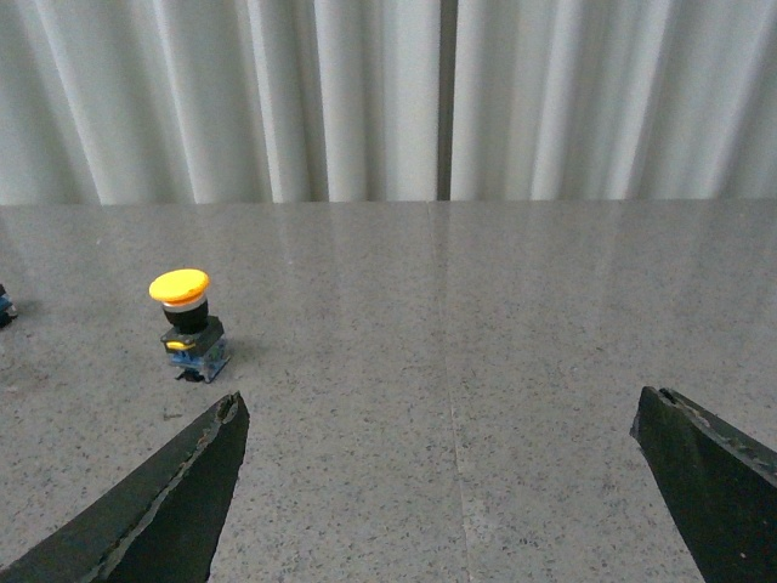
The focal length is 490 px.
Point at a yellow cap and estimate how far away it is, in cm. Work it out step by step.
Location: (179, 286)
Endpoints: (149, 290), (208, 283)
Apparent span = sqrt((208 - 149)^2 + (290 - 283)^2) = 59 px
True span: about 3.8 cm
Distance = focal length * true span / apparent span = 490 * 3.8 / 59 = 31.6 cm
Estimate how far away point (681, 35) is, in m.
0.619
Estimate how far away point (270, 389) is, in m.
0.349
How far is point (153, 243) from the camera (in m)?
0.579
